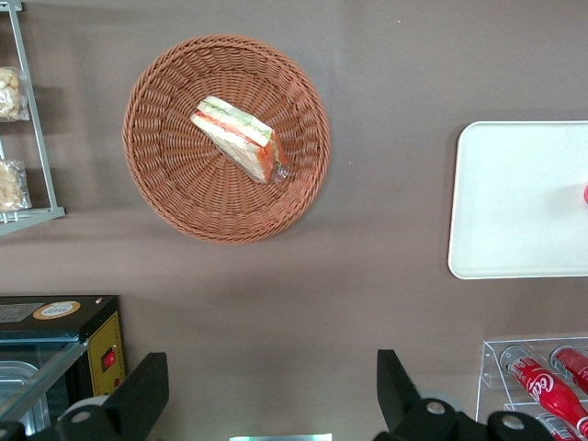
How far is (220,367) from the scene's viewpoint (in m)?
0.65

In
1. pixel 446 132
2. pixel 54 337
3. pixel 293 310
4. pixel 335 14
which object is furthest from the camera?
pixel 293 310

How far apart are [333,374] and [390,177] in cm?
37.1

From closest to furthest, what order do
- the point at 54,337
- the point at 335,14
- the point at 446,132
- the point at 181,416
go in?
the point at 54,337 < the point at 335,14 < the point at 446,132 < the point at 181,416

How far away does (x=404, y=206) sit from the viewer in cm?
59.3

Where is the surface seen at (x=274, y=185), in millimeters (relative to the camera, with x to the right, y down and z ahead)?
(-36, -65, 567)

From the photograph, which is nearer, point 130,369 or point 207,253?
point 207,253

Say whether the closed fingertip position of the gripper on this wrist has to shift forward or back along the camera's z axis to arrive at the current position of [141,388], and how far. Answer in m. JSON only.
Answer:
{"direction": "back", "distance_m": 0.043}

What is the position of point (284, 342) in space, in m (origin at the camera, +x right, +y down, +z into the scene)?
(-0.022, 0.209, 0.639)

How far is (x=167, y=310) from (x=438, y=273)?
477 millimetres

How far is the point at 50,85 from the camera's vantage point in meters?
0.54

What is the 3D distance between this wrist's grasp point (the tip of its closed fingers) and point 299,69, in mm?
421

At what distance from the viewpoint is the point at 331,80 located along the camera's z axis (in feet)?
1.79

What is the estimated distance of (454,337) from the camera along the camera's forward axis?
650mm

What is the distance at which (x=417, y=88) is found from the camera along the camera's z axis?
1.815ft

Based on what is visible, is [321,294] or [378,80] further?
[321,294]

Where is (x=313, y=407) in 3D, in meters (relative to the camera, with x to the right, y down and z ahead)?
(0.032, 0.343, 0.670)

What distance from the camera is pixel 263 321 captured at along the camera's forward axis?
62.9 cm

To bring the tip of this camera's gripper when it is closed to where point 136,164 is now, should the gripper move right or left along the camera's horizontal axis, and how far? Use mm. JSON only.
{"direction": "left", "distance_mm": 221}

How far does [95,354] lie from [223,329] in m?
0.20

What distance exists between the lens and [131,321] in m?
0.62

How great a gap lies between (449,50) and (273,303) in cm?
49.6

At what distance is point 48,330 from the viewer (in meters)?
0.49

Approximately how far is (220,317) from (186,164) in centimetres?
26.8

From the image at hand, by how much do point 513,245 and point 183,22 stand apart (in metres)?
0.64

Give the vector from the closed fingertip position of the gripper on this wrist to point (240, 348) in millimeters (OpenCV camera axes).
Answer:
(-90, 168, 476)

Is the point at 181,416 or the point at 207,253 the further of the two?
the point at 181,416
